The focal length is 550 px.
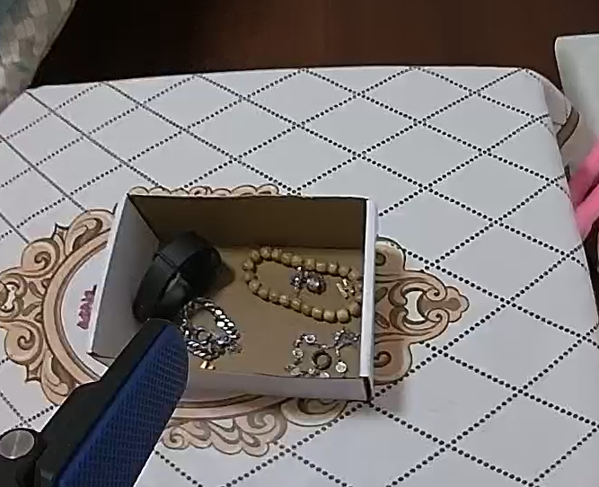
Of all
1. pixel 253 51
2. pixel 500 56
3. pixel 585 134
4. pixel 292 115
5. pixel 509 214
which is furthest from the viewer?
pixel 253 51

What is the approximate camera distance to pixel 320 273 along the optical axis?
0.41 meters

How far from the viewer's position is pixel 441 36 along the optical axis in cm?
112.0

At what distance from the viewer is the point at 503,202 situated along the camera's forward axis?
1.380ft

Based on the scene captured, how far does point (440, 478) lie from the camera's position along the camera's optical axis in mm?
338

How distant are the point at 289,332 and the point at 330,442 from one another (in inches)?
3.31

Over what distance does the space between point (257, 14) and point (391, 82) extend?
2.752ft

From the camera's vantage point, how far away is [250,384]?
0.34m

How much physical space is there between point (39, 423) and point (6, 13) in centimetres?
51.5

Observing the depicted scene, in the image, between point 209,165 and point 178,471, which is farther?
point 209,165

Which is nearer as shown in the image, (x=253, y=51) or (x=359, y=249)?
(x=359, y=249)

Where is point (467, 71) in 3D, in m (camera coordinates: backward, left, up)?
(-0.486, -0.156, 0.161)

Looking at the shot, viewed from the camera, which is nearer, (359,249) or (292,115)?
(359,249)

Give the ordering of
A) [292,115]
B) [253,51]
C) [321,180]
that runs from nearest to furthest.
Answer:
1. [321,180]
2. [292,115]
3. [253,51]

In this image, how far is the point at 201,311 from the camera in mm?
414

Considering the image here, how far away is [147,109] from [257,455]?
0.33 m

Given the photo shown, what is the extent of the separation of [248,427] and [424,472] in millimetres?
122

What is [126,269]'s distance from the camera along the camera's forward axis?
384 mm

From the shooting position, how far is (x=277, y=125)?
1.594 ft

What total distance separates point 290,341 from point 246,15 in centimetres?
101.9

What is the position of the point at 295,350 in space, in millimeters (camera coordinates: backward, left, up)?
(-389, 5, -76)

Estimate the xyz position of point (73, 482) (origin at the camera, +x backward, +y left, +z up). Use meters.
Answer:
(-0.074, 0.036, -0.037)

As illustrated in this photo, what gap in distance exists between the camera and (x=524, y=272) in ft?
1.29
